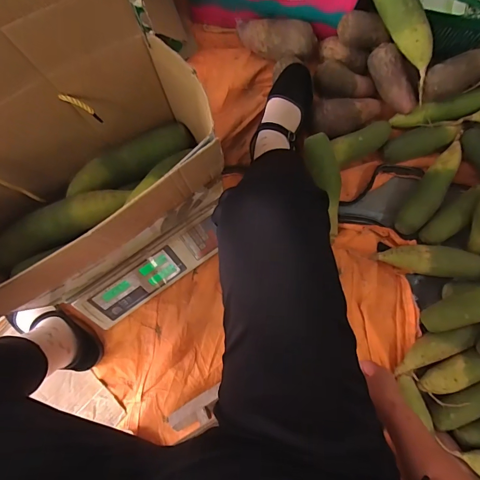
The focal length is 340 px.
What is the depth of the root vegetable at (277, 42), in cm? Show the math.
Edge pixels: (240, 40), (317, 40)
Actual size ~ 16.1 cm
Apparent size = 317 - 240 = 77 px
Distance from the camera = focal length * actual size / apparent size = 340 * 16.1 / 77 = 71.1 cm
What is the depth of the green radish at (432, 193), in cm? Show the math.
Edge pixels: (460, 144), (400, 233)
Actual size ~ 22.2 cm
Apparent size = sqrt((460 - 400)**2 + (233 - 144)**2) = 107 px
Distance from the camera = focal length * actual size / apparent size = 340 * 22.2 / 107 = 70.5 cm
